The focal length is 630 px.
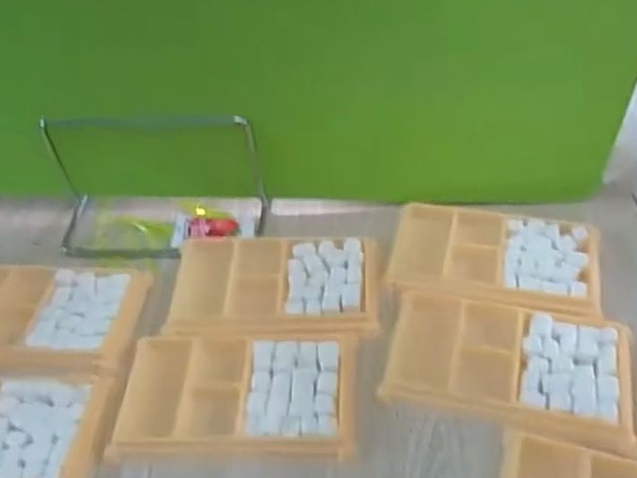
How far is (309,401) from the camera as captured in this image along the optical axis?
14.13 inches

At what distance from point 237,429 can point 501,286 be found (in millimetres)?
184

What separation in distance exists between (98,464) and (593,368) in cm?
28.3

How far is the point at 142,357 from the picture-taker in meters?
0.39

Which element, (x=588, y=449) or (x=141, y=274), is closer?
(x=588, y=449)

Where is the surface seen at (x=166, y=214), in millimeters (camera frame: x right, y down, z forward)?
(-117, -19, 488)

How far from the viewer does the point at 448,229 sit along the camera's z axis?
439mm

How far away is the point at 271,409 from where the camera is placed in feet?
1.17

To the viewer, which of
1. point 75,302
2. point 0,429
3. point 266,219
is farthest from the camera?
point 266,219

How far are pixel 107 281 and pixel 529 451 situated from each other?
28.9cm

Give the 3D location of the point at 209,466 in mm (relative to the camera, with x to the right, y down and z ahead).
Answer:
(-59, 122, 343)

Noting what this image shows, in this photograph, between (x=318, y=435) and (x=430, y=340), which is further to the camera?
(x=430, y=340)

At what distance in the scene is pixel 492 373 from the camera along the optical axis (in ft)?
1.18

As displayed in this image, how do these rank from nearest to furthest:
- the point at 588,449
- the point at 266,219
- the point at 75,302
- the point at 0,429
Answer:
1. the point at 588,449
2. the point at 0,429
3. the point at 75,302
4. the point at 266,219

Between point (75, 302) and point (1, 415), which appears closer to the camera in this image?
point (1, 415)

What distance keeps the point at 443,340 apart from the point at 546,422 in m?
0.07

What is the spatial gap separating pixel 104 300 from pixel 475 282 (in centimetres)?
24.7

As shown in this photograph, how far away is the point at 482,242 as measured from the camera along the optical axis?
1.396 feet

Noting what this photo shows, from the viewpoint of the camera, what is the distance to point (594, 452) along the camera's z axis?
32.0cm

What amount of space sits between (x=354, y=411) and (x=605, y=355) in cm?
14.6

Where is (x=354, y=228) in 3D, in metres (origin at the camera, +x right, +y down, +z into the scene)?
(0.027, -0.007, 0.459)

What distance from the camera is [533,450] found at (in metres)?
0.33

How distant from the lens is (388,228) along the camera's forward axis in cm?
45.2
